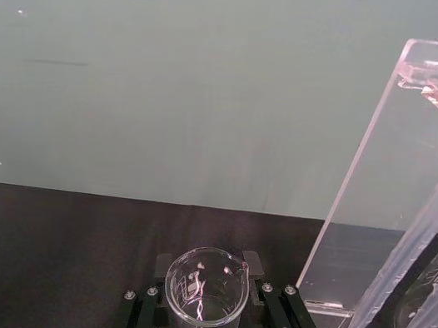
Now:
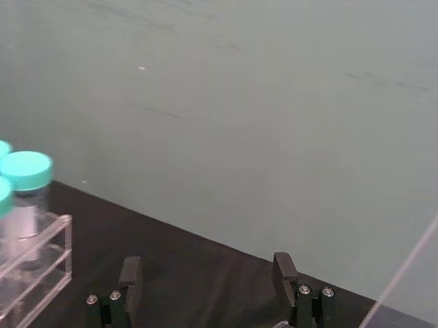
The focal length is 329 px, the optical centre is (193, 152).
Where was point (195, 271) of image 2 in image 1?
[113, 238]
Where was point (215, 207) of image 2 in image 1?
[152, 156]
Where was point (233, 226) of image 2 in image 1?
[176, 172]
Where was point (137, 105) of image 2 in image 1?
[32, 60]
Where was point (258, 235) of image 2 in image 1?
[204, 174]
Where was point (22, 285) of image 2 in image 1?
out of view
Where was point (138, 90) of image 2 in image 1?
[27, 41]
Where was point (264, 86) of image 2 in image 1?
[171, 8]
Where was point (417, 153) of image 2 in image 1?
[344, 52]
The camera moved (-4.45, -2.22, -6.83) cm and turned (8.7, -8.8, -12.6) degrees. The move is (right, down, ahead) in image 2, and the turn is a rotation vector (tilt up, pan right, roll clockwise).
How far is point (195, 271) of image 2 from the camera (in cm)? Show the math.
Match in image 1: (113, 238)
Lens distortion: small
With the camera's turn undone = (113, 238) rotated by (-8.7, 8.8, 12.6) degrees = (140, 275)
Parallax in x = 140 - 195 = -55 px
Pixels from centre = 140 - 193 = -53 px
Depth = (focal length * move right - pixels from centre * move ahead) / parallax = (329 * (-4.45) - (-53) * (-6.83)) / (-55) = (-1464.05 - 361.99) / (-55) = -1826.04 / (-55) = 33.2 cm
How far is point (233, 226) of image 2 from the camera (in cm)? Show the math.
Match in image 1: (176, 172)
Lens distortion: small
With the camera's turn undone = (176, 172) rotated by (-8.7, 8.8, 12.6) degrees = (217, 224)
Parallax in x = 217 - 233 = -16 px
Pixels from centre = 217 - 193 = 24 px
Depth = (focal length * move right - pixels from centre * move ahead) / parallax = (329 * (-4.45) - 24 * (-6.83)) / (-16) = (-1464.05 - (-163.92)) / (-16) = -1300.13 / (-16) = 81.3 cm
